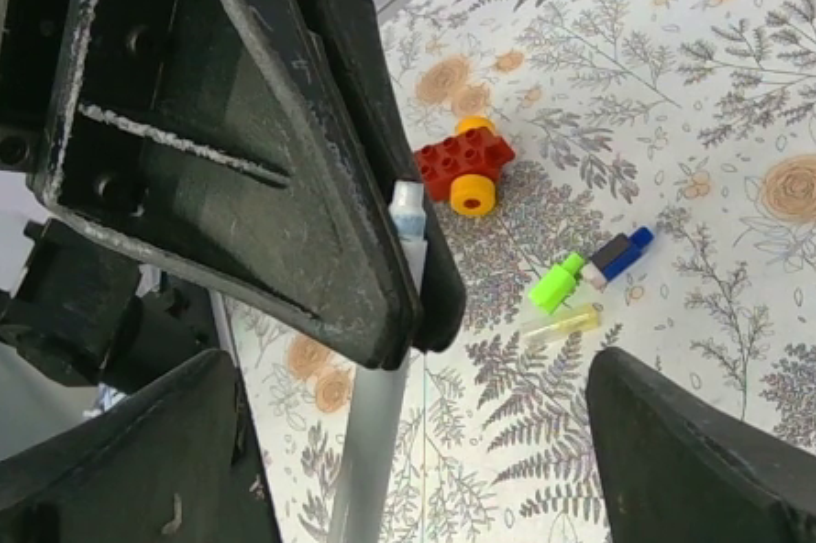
Query: Before grasping the red brick at column 466, row 158, does the gripper need to go left? (Y/N)
Result: N
Query: What is the depth gap between the gripper fingertips and the red brick at column 466, row 158, along the approach direction only in metres? Number only.
Result: 0.277
Query: How far is the dark blue cap at column 622, row 254 from my fingertips in metres? Number only.
Result: 0.280
Query: sideways move needed to align with the white pen at column 371, row 461 in metres? Number only. Count right as positive.
Result: -0.007
